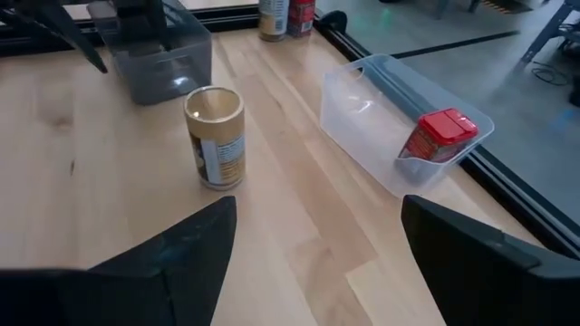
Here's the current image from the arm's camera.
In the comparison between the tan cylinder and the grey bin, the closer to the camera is the tan cylinder.
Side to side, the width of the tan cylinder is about 52 millimetres.
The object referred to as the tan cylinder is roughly 118 millimetres long.
